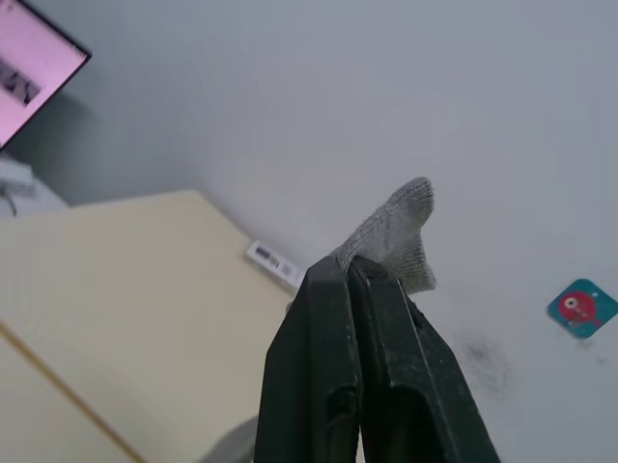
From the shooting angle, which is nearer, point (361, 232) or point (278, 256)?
point (361, 232)

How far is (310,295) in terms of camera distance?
73mm

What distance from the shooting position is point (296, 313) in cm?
7.3

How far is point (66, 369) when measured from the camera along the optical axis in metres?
0.287

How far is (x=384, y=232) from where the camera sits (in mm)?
97

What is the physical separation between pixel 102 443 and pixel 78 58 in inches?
25.23

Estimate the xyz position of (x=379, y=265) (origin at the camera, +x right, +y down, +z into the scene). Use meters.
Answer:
(0.016, 0.009, 0.089)

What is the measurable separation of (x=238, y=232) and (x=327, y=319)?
67.0cm

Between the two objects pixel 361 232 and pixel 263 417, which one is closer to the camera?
pixel 263 417

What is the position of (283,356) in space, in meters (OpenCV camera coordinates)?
(-0.005, 0.022, 0.065)

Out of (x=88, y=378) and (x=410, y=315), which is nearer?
(x=410, y=315)

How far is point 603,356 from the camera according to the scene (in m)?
0.578

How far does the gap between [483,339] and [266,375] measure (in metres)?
0.651

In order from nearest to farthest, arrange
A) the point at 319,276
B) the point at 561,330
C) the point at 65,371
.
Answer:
the point at 319,276 < the point at 65,371 < the point at 561,330

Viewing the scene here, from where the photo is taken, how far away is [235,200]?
719 mm

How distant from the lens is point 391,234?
97mm

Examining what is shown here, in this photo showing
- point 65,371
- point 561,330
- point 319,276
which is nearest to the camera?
point 319,276

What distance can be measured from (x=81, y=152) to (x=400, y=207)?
0.881 meters

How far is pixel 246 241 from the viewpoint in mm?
709

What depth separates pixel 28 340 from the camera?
11.24 inches

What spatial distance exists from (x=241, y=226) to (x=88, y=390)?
45.6 cm

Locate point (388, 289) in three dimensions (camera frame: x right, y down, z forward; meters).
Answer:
(0.015, 0.012, 0.075)

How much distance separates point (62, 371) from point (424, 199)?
308 millimetres
